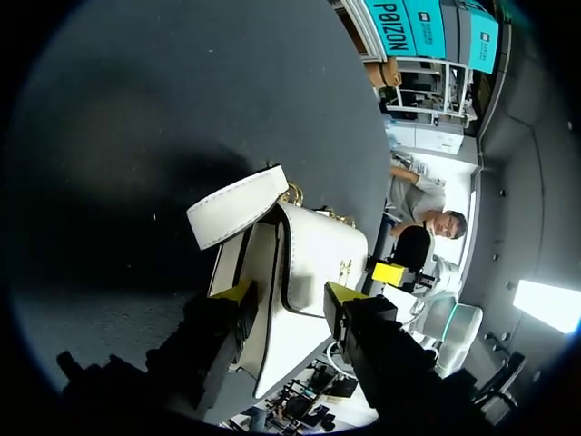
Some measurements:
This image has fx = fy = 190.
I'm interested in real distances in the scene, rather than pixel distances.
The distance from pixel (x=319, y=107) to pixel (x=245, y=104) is 10.5 cm.
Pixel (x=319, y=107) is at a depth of 18.6 cm.
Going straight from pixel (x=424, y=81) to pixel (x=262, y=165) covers 351.5 cm.
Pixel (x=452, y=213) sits 89.9 cm from the camera.
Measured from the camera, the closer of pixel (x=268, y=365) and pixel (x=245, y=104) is pixel (x=268, y=365).
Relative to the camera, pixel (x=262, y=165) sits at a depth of 14.0 cm.
